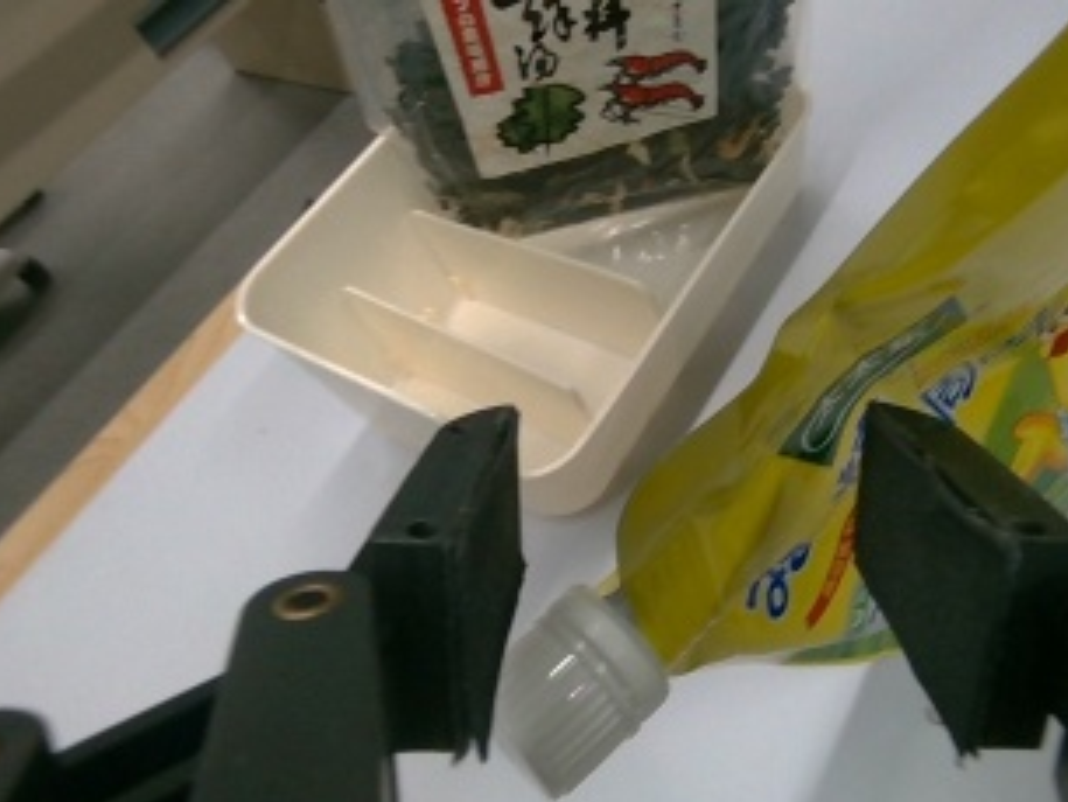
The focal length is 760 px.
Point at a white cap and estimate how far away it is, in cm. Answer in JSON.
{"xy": [583, 684], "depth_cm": 10.0}
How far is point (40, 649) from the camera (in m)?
0.335
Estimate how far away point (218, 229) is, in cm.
153.4
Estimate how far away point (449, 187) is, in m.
0.318
